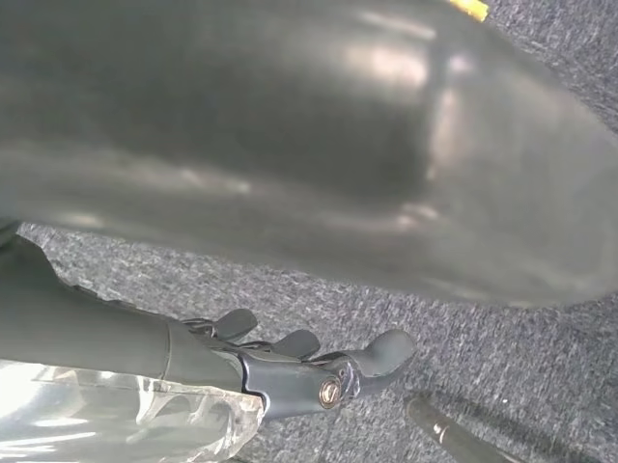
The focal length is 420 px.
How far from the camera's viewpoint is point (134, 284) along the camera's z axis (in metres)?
0.708

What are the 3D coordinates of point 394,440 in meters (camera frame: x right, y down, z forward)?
(0.144, 0.352, 0.694)

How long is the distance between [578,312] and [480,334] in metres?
0.188

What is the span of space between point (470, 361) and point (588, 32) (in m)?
0.703

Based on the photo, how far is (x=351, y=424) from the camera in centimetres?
69.5

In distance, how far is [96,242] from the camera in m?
0.716

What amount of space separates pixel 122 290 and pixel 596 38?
40.87 inches

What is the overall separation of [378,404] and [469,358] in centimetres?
18.0

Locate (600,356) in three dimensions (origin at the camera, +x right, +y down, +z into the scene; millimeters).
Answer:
(518, 223, 738)

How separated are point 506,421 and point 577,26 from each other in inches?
30.84

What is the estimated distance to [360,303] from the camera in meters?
0.731

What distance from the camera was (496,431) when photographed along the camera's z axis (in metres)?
0.704

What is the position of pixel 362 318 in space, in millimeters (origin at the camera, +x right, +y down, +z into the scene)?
(94, 153, 727)

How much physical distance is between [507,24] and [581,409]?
0.741m

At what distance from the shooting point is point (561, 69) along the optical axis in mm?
831

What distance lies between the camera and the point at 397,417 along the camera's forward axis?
2.298 feet

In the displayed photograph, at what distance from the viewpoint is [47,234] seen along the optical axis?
0.712m

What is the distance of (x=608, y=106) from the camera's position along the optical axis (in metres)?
0.825
